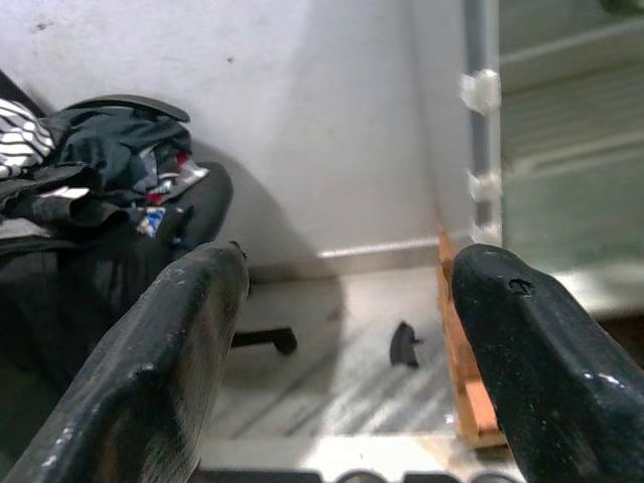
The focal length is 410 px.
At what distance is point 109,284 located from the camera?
2.049 feet

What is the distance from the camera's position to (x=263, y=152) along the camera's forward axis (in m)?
1.025

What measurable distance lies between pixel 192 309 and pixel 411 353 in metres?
0.954

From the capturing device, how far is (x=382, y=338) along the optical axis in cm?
101.2

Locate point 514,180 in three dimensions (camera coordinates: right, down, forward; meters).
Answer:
(0.281, -0.091, 0.604)

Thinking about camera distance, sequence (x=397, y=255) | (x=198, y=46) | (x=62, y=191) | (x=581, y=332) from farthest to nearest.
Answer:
(x=397, y=255), (x=198, y=46), (x=62, y=191), (x=581, y=332)

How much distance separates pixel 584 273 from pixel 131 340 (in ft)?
2.656

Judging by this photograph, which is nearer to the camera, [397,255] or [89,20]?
[89,20]

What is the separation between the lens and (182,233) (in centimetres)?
76.4

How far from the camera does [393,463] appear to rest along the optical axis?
792 mm

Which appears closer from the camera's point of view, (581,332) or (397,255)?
(581,332)

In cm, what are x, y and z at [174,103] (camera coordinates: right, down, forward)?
(-36.1, -33.3, 97.7)

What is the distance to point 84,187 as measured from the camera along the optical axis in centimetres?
67.5

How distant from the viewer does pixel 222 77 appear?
0.928 metres

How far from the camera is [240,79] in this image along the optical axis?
3.039 ft

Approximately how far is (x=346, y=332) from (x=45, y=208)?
713 mm

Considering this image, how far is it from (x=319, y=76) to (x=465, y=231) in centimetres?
50.0

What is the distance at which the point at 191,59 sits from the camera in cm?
91.2

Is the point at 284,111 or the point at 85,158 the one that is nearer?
the point at 85,158

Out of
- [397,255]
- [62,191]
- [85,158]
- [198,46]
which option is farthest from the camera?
[397,255]

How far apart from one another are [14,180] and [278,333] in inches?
24.31

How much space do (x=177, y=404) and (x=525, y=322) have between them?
5.7 centimetres

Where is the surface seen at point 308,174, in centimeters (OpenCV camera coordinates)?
(-4.3, -17.1, 104.4)
